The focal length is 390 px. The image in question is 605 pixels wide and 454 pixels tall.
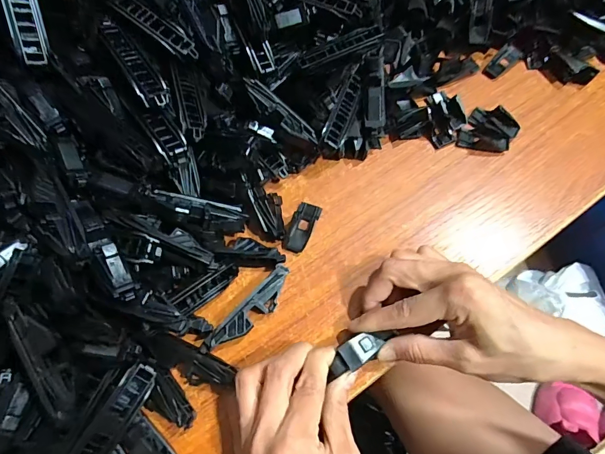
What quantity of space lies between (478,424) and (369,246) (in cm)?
22.1

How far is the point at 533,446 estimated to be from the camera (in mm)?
363

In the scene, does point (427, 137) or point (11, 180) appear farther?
point (427, 137)

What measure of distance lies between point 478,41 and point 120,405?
1.338ft

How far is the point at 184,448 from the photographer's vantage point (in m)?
0.255

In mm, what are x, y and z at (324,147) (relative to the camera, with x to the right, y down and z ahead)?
(17, -62, 306)

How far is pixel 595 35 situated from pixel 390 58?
19.0 cm

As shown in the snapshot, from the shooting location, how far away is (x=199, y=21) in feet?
0.929

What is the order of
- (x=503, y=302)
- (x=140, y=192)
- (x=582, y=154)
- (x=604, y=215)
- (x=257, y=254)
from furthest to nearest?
(x=604, y=215)
(x=582, y=154)
(x=257, y=254)
(x=140, y=192)
(x=503, y=302)

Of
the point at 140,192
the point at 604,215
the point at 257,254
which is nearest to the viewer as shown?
the point at 140,192

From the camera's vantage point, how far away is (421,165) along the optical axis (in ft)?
1.084

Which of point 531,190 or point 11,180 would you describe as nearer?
point 11,180

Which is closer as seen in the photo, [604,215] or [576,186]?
[576,186]

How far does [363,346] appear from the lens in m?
0.257

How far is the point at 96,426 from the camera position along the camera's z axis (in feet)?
0.773

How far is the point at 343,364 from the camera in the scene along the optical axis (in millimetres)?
254

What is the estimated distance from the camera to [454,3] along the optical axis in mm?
350

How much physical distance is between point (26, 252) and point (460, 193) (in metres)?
0.315

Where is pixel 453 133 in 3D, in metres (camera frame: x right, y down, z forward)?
(0.130, -0.081, 0.337)

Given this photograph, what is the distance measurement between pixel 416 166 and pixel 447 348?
0.156 metres

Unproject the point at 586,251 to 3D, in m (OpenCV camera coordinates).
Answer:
(0.562, 0.048, 0.775)

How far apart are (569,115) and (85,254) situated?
1.305 ft

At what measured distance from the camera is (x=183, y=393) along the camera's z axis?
0.269 metres
